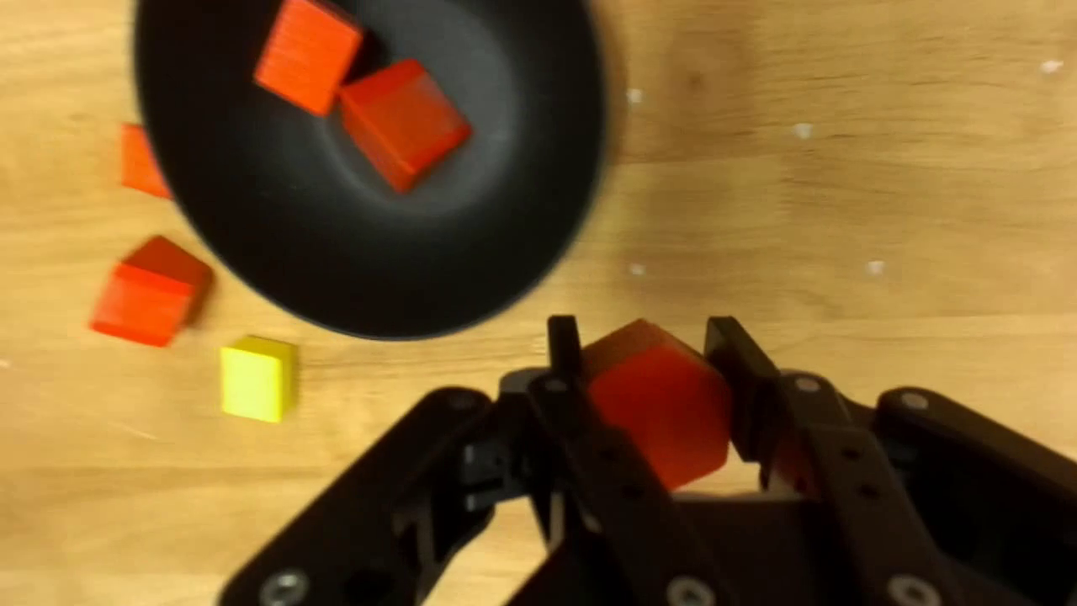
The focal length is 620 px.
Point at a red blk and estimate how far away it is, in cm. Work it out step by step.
Pixel: (660, 412)
Edge pixels: (606, 336), (724, 464)
Size in the image = sqrt((724 - 606)^2 + (464 - 336)^2) = 174 px
Actual size ≈ 4.1 cm
Distance = focal length * actual size / size in the image = 620 * 4.1 / 174 = 14.6 cm
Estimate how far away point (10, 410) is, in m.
0.357
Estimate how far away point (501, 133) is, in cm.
27.2
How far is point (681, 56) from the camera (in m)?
0.259
